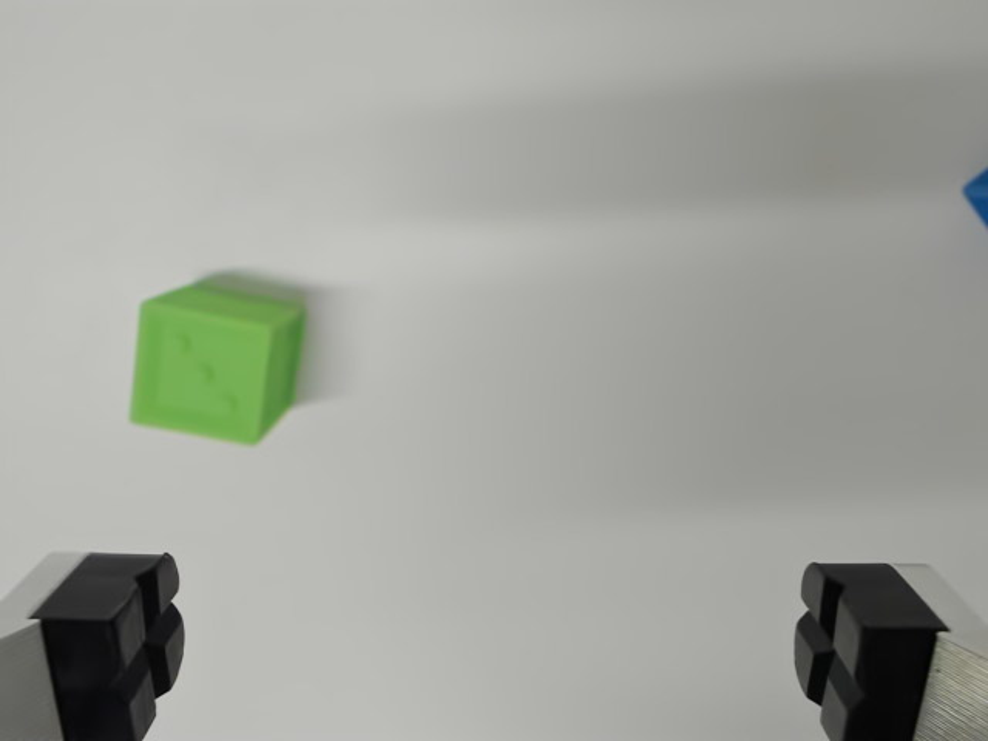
Q: Judging by the image, how wide do you think the green cube is in mm?
A: 71 mm
Q: Tell me the distance from the camera to the green cube. Use mm.
A: 332 mm
